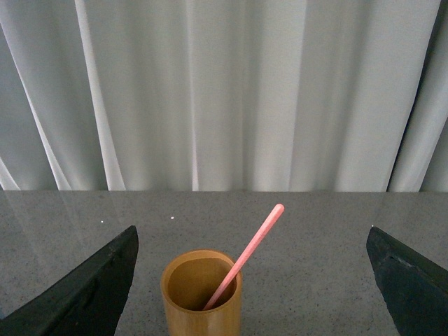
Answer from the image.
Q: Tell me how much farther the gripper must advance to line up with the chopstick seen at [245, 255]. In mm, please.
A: Around 123 mm
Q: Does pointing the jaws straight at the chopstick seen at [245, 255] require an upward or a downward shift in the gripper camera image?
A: Down
